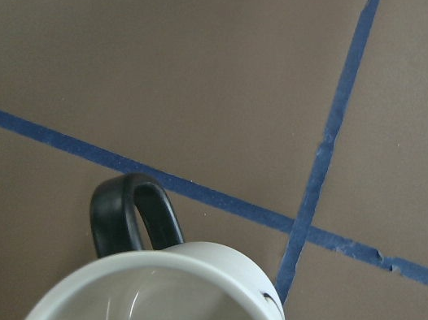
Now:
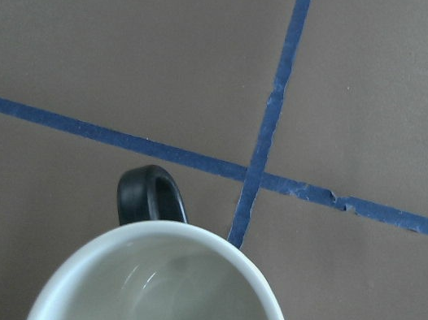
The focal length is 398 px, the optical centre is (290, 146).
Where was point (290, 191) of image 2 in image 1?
[337, 247]
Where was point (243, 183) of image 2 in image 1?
[289, 235]
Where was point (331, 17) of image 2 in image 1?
[384, 68]
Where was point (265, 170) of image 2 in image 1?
[312, 224]
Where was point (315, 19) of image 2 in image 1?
[368, 68]
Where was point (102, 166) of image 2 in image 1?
hidden
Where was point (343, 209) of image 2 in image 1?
[389, 269]
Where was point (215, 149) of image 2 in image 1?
[262, 197]
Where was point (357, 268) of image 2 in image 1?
out of view
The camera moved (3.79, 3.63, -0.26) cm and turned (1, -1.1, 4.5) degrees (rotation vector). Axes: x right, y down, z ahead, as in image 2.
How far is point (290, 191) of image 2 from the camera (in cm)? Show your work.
Match in image 1: (337, 247)
Lens distortion: small
Without the rotation = (337, 247) rotated by (-1, 1.1, -4.5) degrees = (353, 250)
Shift in x = 353 - 290 = 63 px
Pixels from centre = 353 - 290 = 63 px
Depth = (focal length * move right - pixels from centre * move ahead) / shift = (398 * 3.79 - 63 * (-0.26)) / 63 = (1508.42 - (-16.38)) / 63 = 1524.8 / 63 = 24.2 cm
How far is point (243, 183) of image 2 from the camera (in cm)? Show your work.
Match in image 1: (289, 235)
Lens distortion: small
Without the rotation = (289, 235) rotated by (-1, 1.1, -4.5) degrees = (304, 242)
Shift in x = 304 - 243 = 61 px
Pixels from centre = 304 - 290 = 14 px
Depth = (focal length * move right - pixels from centre * move ahead) / shift = (398 * 3.79 - 14 * (-0.26)) / 61 = (1508.42 - (-3.64)) / 61 = 1512.06 / 61 = 24.8 cm
